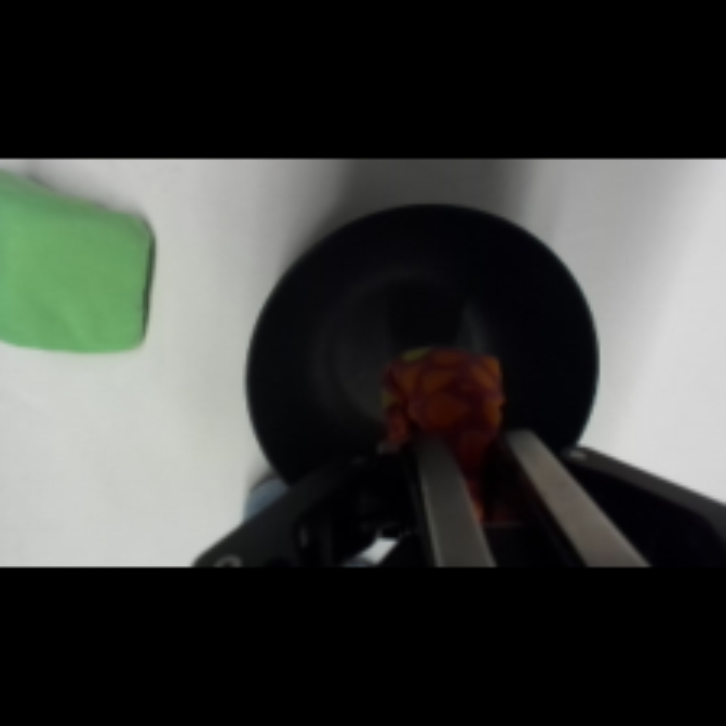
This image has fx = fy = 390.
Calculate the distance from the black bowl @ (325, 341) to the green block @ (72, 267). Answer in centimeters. 13.3
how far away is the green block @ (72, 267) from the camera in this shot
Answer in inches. 7.6
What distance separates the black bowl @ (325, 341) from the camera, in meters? 0.237
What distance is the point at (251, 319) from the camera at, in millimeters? 241
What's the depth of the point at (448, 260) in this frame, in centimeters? 22.3
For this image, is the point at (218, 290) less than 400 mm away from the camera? Yes
